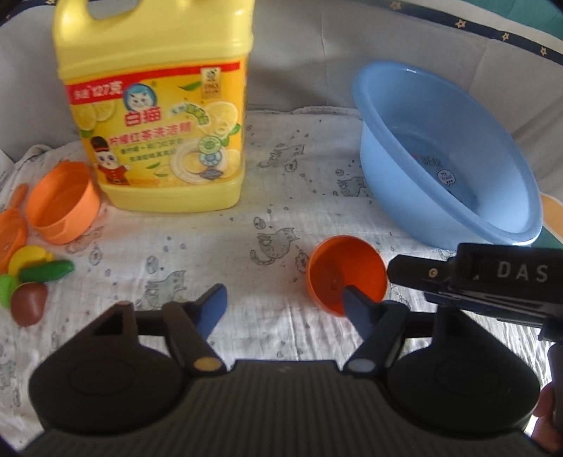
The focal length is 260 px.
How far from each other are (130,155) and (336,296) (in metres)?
0.20

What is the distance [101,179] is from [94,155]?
31 mm

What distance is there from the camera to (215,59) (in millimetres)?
132

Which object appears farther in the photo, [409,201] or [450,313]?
[409,201]

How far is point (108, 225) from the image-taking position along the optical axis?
0.22 meters

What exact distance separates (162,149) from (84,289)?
0.475ft

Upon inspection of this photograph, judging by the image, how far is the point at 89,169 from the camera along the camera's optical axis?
0.21 meters

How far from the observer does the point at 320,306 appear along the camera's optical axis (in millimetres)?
188

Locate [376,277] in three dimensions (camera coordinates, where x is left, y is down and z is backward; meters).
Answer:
(-0.074, 0.042, -0.198)

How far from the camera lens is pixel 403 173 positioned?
0.652 feet

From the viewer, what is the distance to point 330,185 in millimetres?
284

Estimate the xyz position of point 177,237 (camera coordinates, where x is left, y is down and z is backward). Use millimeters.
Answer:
(96, 11, -223)

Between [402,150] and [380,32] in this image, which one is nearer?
[402,150]

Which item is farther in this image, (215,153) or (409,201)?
(409,201)

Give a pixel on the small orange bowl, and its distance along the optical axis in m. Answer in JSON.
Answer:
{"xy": [346, 272], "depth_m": 0.214}

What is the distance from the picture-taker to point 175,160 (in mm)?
187

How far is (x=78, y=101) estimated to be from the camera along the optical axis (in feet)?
0.42

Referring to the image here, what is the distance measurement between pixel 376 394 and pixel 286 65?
329mm
